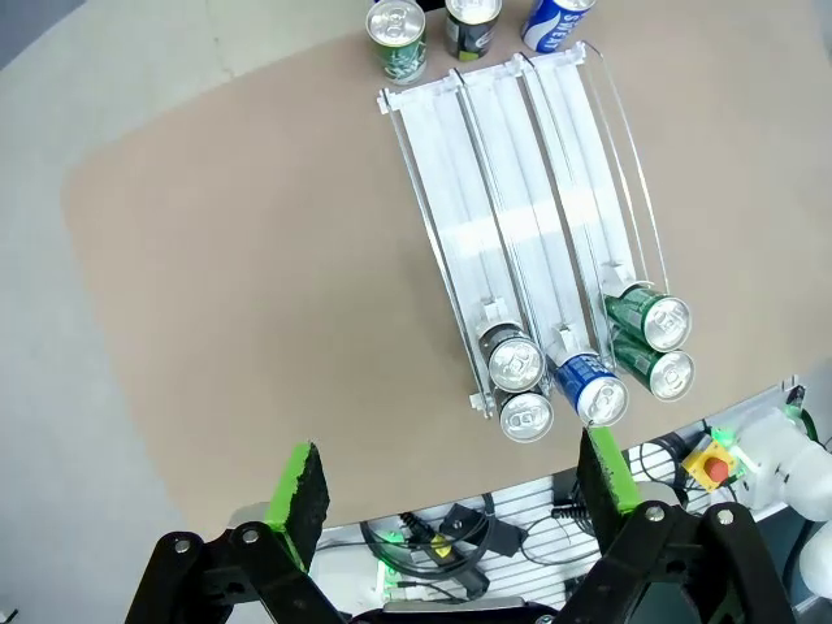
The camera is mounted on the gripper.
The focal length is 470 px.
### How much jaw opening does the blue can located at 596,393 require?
4.8 centimetres

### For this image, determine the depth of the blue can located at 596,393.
40.9 centimetres

